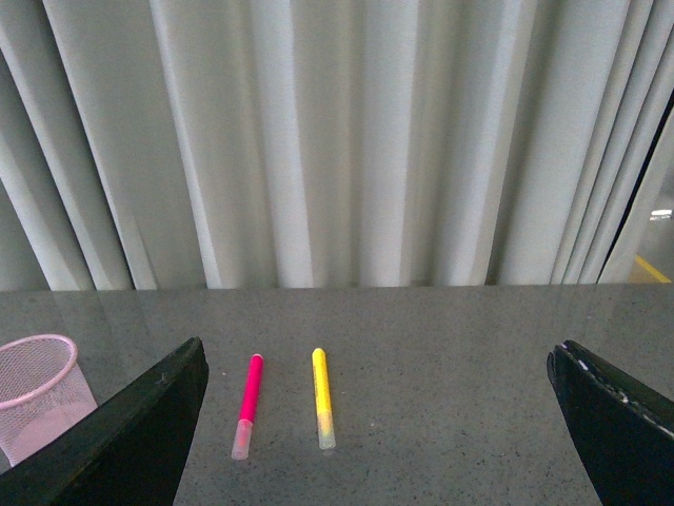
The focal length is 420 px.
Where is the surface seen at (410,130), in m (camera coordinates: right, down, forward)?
(0.093, -0.164, 0.535)

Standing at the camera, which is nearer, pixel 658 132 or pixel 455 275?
pixel 658 132

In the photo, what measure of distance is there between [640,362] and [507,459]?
247 mm

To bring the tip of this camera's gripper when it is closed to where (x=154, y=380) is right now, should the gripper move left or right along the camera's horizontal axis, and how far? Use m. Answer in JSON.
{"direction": "left", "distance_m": 0.044}

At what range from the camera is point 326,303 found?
633 mm

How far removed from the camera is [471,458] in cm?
39.5

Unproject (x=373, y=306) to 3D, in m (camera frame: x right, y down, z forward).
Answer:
(0.053, 0.071, 0.621)

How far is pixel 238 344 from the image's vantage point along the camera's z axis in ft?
1.810

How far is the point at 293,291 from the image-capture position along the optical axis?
26.07 inches

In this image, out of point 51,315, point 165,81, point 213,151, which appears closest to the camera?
point 165,81

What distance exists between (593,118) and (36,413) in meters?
0.662

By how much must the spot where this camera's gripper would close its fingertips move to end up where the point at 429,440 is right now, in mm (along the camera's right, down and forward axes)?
(83, 157, 313)

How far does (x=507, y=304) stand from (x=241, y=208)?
1.399 ft

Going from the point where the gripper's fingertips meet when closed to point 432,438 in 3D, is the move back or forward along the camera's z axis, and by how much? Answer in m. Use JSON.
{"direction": "forward", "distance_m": 0.315}

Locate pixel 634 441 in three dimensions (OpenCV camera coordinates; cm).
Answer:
(5.3, 3.2, 7.4)

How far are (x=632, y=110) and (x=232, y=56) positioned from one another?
512 mm

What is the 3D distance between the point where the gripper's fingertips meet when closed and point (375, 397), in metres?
0.386

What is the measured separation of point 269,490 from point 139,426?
1.139 feet

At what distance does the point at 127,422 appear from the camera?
0.070 metres

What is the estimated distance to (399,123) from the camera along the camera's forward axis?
54.0cm

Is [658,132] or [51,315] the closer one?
[658,132]

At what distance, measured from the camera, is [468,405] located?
0.451 metres

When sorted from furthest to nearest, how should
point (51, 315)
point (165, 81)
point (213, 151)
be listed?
1. point (51, 315)
2. point (213, 151)
3. point (165, 81)

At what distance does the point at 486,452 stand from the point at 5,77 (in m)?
0.677

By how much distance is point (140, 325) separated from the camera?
0.592 m

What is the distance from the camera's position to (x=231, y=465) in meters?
0.392

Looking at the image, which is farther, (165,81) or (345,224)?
(345,224)
